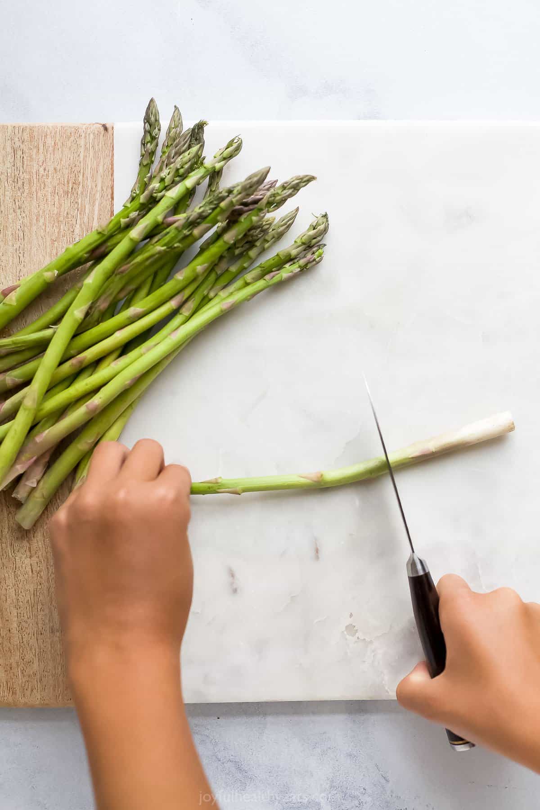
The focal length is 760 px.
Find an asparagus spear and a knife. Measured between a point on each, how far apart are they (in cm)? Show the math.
Asparagus spear: pixel (366, 466), depth ≈ 44.7 cm
Knife: pixel (425, 600), depth ≈ 42.0 cm
Offset across the image ≈ 7.8 cm
Depth offset = 44.7 - 42.0 = 2.7 cm
Total distance = √(offset across the image² + depth offset²) = √(7.8² + 2.7²) = 8.3 cm
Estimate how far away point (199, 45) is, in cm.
49.5
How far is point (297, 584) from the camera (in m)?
0.45
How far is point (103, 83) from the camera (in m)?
0.50
